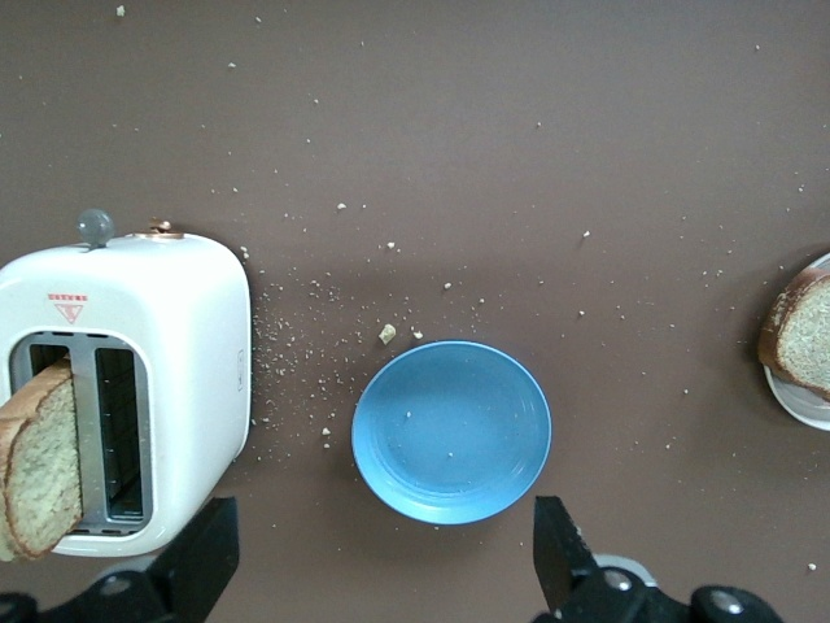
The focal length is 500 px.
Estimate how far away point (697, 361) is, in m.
0.515
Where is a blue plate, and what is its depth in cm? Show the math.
Position in the image: (454, 431)
Edge pixels: (353, 432), (551, 432)
Apparent size = 551 - 353 = 198 px
Actual size ≈ 19.6 cm
Depth = focal length · actual size / apparent size = 500 · 19.6 / 198 = 49.5 cm
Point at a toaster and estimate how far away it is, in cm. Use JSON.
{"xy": [145, 310], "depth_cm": 31.9}
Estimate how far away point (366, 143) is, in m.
0.454
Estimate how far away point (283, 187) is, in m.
0.460
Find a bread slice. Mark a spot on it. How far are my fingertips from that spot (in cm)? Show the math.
Where the fingertips would meet: at (388, 507), depth ≈ 16.4 cm
Bread slice: at (39, 431), depth ≈ 30.3 cm
Forward = object depth - fingertip depth = 30.3 - 16.4 = 13.9 cm
Right of the fingertips ≈ -22.1 cm
Down from the fingertips ≈ 0.7 cm
Distance = √(forward² + right² + down²) = √(13.9² + (-22.1)² + 0.7²) = 26.1 cm
